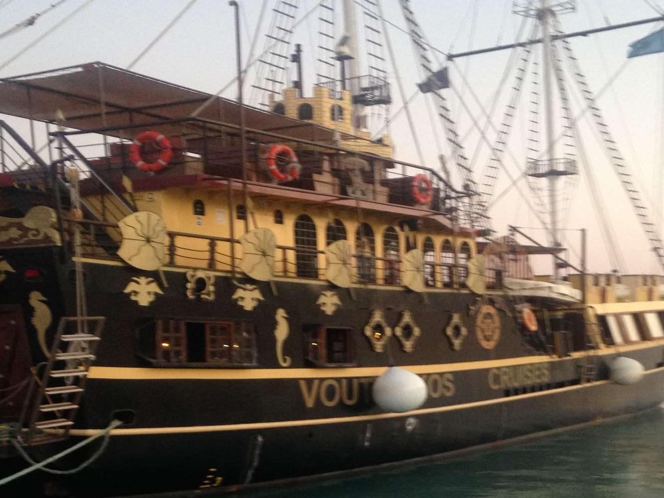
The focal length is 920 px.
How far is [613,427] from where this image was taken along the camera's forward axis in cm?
2149

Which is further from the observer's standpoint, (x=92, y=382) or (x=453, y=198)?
(x=453, y=198)

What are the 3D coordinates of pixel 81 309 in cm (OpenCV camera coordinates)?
(-290, 70, 1074)

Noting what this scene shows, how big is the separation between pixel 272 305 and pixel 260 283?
1.20 ft

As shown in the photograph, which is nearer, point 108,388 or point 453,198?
point 108,388

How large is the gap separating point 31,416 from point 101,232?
357cm

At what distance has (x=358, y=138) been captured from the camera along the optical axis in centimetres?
1723

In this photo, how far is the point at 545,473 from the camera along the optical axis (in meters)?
15.5

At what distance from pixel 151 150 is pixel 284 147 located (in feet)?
6.72

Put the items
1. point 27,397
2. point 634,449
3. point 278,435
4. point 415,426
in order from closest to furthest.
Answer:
point 27,397 < point 278,435 < point 415,426 < point 634,449

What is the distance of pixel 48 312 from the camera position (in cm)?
1088

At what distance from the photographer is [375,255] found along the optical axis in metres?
16.6

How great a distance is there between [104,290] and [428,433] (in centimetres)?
664

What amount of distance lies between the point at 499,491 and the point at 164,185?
22.3 feet

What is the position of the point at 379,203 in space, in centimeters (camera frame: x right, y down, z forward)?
(80, -77, 1553)

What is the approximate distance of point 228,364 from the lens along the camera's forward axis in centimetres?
1208

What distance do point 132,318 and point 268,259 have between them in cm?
220

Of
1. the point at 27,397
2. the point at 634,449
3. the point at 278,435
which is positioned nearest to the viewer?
the point at 27,397

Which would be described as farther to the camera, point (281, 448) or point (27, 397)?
point (281, 448)

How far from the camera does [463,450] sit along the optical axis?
54.0 ft

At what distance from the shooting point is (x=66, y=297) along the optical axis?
1069cm

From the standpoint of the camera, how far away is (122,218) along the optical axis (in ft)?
39.7

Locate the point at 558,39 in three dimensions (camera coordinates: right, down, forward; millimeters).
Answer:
(6975, -6462, 28039)
